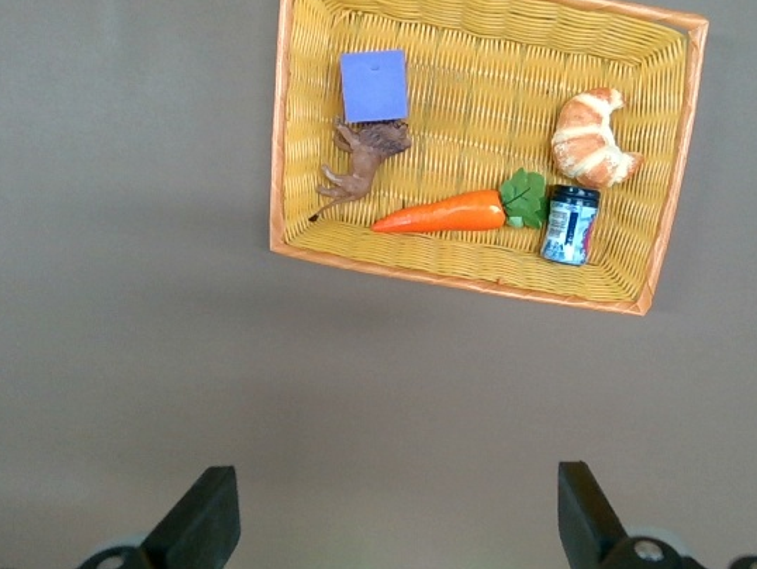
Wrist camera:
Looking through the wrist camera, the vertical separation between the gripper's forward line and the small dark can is 8.1cm up.
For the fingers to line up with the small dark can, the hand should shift 15.5cm right.
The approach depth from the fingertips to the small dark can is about 39.4cm.
